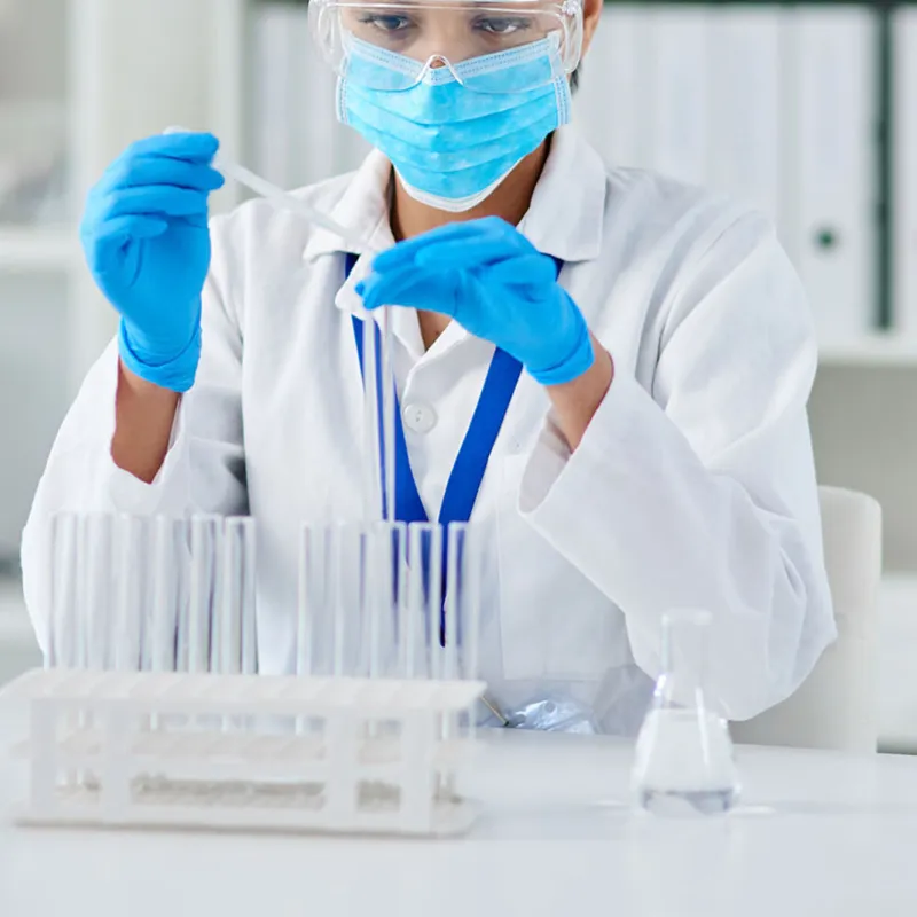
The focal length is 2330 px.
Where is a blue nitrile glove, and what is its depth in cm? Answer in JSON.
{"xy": [154, 250], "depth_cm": 129.3}
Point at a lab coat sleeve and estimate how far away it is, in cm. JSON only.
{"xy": [706, 479], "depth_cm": 132.5}
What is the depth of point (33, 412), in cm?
243.4
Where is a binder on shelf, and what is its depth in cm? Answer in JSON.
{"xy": [744, 106], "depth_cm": 219.2}
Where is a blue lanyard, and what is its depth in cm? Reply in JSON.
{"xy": [469, 449], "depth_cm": 145.6}
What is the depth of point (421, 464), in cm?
148.8
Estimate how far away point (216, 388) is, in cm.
155.0
